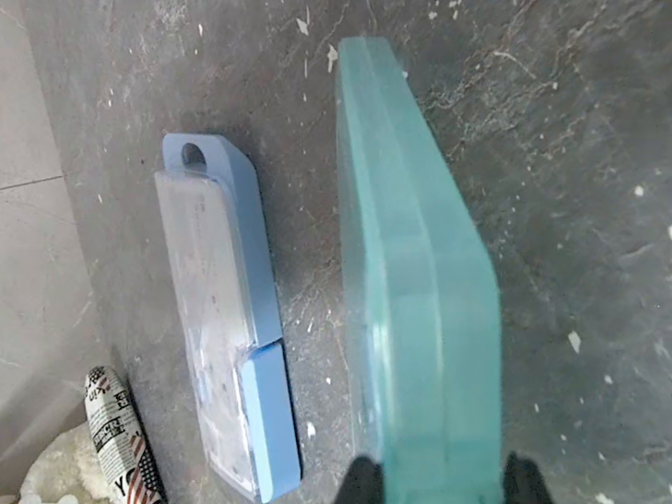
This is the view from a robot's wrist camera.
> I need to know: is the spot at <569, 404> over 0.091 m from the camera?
Yep.
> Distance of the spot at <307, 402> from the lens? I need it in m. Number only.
0.362
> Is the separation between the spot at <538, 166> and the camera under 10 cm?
Nope.
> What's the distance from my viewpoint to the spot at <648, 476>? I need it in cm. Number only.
17.8
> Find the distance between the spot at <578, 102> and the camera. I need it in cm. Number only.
16.0
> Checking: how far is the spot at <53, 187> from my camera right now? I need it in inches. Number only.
33.0
